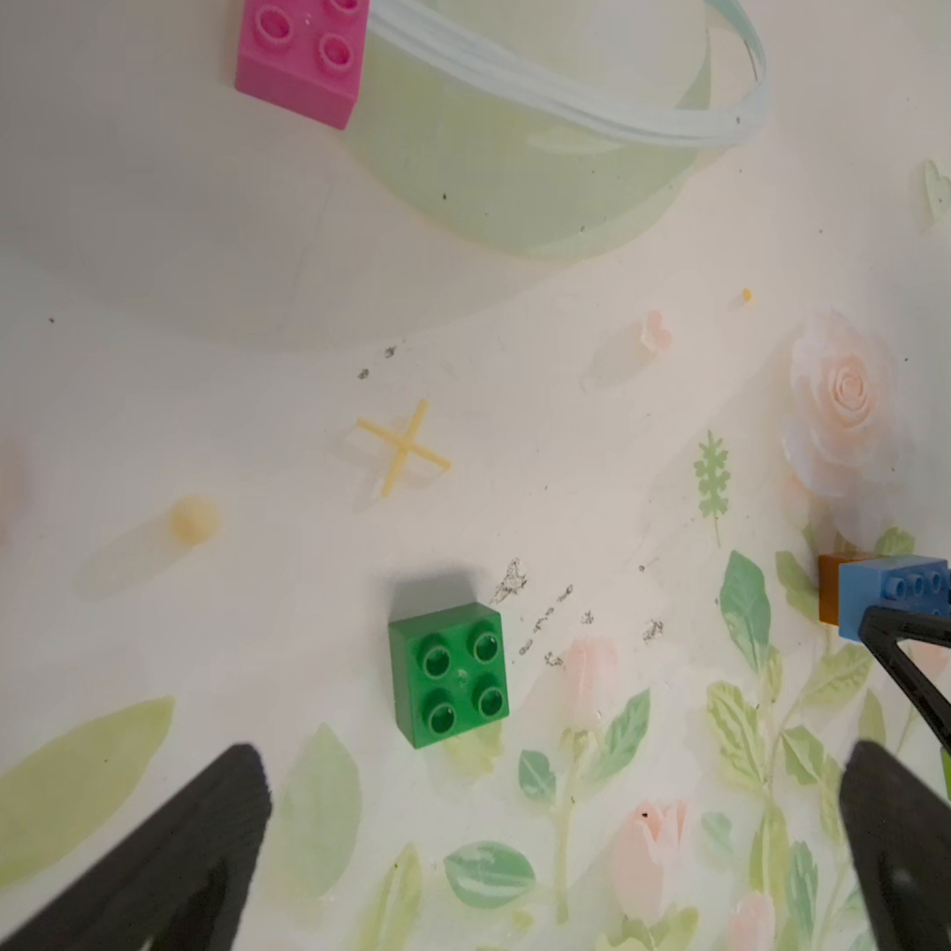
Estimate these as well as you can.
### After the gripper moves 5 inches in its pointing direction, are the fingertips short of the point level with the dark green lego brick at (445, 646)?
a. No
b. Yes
a

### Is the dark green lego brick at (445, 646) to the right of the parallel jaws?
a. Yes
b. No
b

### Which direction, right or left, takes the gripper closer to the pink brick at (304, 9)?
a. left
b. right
a

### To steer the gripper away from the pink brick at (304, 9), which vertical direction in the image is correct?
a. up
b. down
b

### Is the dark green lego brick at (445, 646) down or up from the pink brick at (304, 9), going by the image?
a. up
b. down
b

